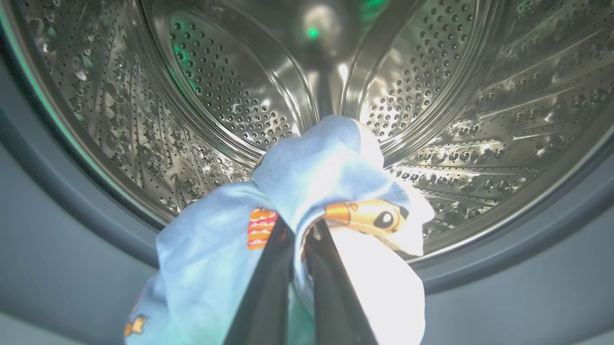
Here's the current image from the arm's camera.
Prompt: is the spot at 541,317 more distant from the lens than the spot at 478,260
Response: No.

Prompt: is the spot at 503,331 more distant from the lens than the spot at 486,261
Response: No.

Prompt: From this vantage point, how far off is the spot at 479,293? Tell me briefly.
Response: In camera coordinates, the spot at 479,293 has a depth of 142 mm.

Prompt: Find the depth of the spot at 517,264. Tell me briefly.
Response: Along the camera's viewing axis, the spot at 517,264 is 140 mm out.

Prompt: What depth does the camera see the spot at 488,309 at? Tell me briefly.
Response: The estimated depth of the spot at 488,309 from the camera is 135 mm.

